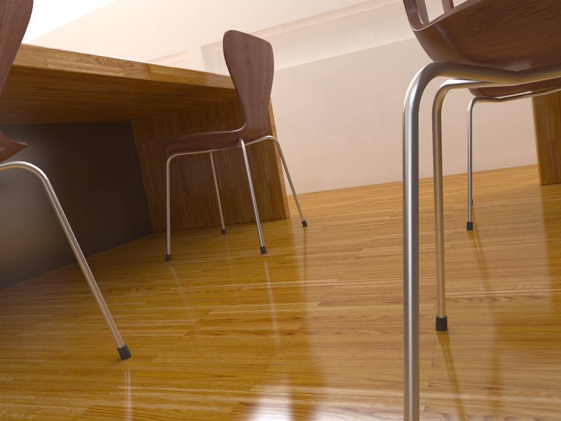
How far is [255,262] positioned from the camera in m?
1.42

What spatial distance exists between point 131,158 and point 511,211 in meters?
1.68

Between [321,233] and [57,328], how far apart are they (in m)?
0.90

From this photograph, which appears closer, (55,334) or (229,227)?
(55,334)

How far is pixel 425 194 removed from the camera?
2181 millimetres

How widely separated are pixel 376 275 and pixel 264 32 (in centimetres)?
241

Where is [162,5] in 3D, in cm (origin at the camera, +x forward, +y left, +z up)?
(325, 79, 137)

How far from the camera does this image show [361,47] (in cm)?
305

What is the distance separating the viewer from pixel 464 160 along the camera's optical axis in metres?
2.75

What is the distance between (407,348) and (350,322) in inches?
18.9

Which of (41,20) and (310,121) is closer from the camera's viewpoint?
(310,121)

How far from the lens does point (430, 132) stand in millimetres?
2786

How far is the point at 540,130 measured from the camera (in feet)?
6.18

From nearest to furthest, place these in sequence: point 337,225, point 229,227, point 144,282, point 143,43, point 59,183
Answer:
point 144,282
point 337,225
point 59,183
point 229,227
point 143,43

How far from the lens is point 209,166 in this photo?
2.26m

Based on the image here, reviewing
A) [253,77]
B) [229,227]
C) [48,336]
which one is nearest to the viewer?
[48,336]

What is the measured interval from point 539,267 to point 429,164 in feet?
6.32

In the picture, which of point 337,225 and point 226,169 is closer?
point 337,225

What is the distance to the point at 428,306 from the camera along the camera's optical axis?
859 millimetres

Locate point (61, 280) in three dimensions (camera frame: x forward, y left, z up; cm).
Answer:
(162, 73, -24)

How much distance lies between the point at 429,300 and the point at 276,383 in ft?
1.18

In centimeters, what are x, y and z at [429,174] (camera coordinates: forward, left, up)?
(283, -87, 21)

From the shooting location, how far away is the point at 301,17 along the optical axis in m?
2.93
